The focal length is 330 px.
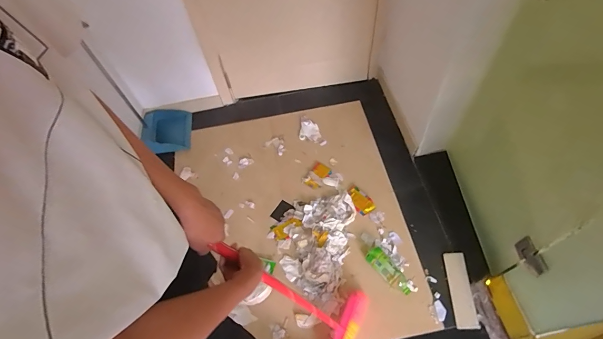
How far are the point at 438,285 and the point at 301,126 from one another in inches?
36.42

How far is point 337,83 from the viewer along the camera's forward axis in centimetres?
173.4

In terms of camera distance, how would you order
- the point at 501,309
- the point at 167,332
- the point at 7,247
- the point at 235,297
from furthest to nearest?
1. the point at 501,309
2. the point at 235,297
3. the point at 167,332
4. the point at 7,247

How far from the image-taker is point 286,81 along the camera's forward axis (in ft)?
5.63

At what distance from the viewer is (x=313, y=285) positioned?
1.24m

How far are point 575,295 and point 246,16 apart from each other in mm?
1680

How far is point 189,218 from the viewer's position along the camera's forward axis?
476 millimetres

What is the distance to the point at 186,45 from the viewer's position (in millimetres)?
1488

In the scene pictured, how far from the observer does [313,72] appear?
1.69 metres

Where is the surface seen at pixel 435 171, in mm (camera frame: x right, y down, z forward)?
(593, 6, 1438)

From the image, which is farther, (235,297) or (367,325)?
(367,325)

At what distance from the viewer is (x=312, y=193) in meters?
1.46

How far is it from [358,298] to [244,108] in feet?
3.69

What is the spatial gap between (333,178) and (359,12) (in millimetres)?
769

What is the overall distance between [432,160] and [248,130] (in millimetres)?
902

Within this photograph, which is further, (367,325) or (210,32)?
(210,32)

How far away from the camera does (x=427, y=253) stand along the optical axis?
4.185 ft

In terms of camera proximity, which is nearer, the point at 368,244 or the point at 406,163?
the point at 368,244

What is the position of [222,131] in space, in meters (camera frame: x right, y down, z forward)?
(-0.405, -0.197, 1.699)

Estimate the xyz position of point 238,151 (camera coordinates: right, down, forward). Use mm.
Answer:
(-308, -89, 1615)

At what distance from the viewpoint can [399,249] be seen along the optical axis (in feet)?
4.26

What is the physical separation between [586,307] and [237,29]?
1728mm

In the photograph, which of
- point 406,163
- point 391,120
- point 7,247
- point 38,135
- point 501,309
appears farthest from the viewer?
point 391,120
